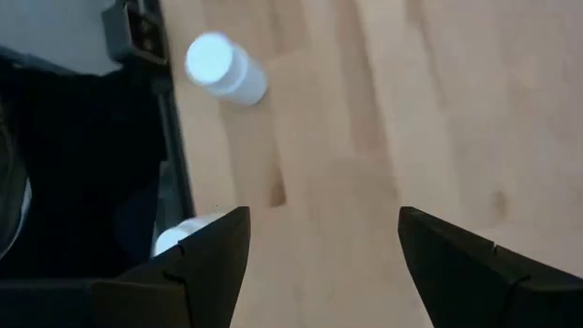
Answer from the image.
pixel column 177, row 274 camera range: 60 mm
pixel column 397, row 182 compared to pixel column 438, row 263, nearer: pixel column 438, row 263
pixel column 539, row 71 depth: 219 mm
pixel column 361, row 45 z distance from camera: 250 mm
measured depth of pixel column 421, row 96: 238 mm
